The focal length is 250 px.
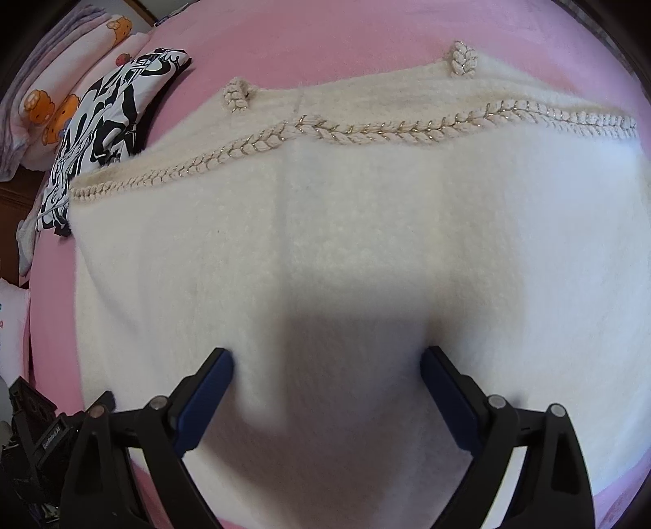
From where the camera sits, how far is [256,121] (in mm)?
147

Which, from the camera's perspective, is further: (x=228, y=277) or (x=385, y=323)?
(x=228, y=277)

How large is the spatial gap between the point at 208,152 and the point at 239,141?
28 millimetres

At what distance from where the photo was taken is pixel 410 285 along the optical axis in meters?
0.110

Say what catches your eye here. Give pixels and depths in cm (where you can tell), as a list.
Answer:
- cream-white fluffy knit garment (366, 227): 11.9 cm
- black-and-white printed pillow (106, 134)

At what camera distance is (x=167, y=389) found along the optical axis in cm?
13.7

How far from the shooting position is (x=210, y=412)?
8.6 cm

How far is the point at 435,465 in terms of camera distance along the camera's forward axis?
9.5 cm

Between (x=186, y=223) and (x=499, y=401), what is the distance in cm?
19.3

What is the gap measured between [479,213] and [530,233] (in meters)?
0.033

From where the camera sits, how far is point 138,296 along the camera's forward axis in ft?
0.501

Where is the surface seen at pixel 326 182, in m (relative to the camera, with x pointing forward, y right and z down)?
(0.128, 0.000, -0.053)

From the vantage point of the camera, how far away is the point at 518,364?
0.305ft

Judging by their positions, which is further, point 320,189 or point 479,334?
point 320,189

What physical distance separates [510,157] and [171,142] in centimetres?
25.9

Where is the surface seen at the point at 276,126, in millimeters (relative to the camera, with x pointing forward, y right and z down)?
(143, -33, -104)

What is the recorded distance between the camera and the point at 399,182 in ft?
0.392

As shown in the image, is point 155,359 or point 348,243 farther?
point 155,359
